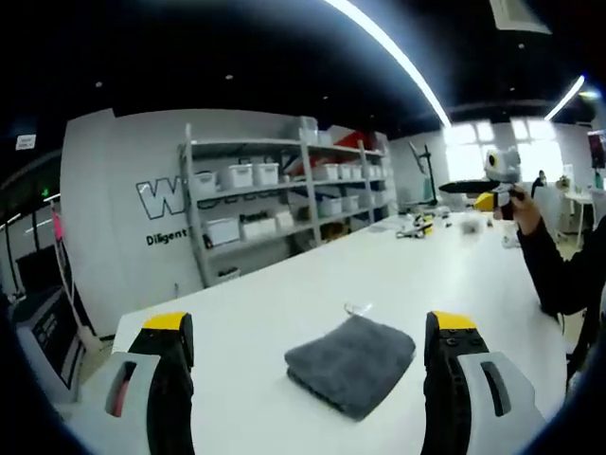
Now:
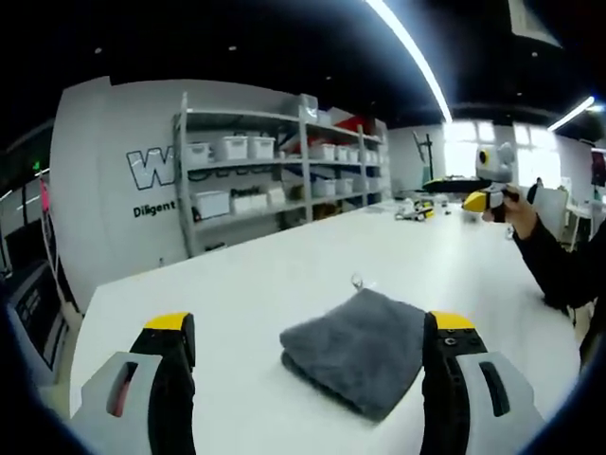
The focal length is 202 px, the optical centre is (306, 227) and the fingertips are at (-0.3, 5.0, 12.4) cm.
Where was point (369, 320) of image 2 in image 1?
[357, 341]
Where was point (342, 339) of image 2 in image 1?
[333, 357]
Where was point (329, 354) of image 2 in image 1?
[322, 368]
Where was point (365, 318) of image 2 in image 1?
[353, 340]
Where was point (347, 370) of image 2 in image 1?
[335, 379]
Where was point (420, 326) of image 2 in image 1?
[400, 344]
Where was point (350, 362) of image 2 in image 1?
[337, 373]
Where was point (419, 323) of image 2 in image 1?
[399, 342]
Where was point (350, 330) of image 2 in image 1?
[341, 349]
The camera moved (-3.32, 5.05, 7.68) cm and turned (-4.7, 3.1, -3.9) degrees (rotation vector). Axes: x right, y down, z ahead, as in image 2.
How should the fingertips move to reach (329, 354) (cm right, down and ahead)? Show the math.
Same point in image 1: (322, 368)
Lens distortion: too large to triangulate
Depth by eye ≈ 21.4 cm
Right of the camera ≈ 2.9 cm
Down from the camera ≈ 15.9 cm
From the fingertips = (right, down, depth) - fingertips = (2.9, 15.9, 21.4) - (-0.3, 5.0, 12.4) = (3.2, 10.9, 9.0) cm
Between the fingers? no
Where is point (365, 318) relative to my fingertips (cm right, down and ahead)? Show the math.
Same point in image 1: (353, 340)
Lens distortion: noticeable, but triangulation still works here
Without the rotation = (353, 340) rotated by (4.7, -3.1, 3.9) degrees = (333, 321)
Shift in x = 333 - 365 = -32 px
Pixels from centre = 333 - 306 = 27 px
Depth = (focal length × move right - pixels from centre × move ahead) / shift = (202 × (-3.32) - 27 × 7.68) / (-32) = (-670.64 - 207.36) / (-32) = -878 / (-32) = 27.4 cm
Right of the camera ≈ 8.8 cm
Down from the camera ≈ 13.9 cm
From the fingertips = (right, down, depth) - fingertips = (8.8, 13.9, 27.4) - (-0.3, 5.0, 12.4) = (9.1, 8.9, 15.0) cm
Between the fingers? no
